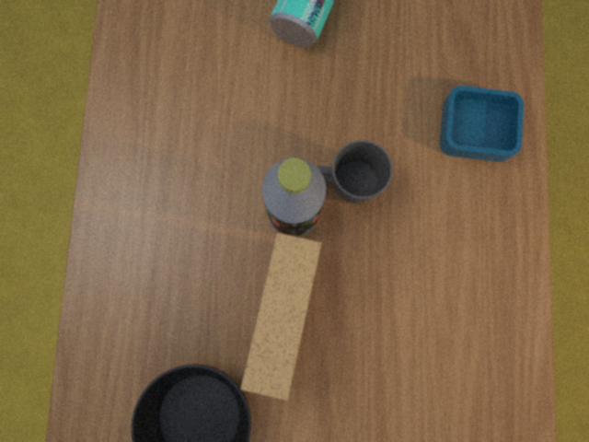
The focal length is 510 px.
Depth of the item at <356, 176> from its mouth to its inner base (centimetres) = 6.1
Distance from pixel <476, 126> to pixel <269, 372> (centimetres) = 40.7
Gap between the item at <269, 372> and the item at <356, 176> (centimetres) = 6.8
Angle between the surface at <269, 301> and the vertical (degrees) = 90
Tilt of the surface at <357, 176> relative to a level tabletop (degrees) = 0
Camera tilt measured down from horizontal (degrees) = 81
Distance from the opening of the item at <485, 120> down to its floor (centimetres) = 2.3
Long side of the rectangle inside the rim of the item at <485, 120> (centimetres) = 8.1
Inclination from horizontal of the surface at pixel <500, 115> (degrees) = 0
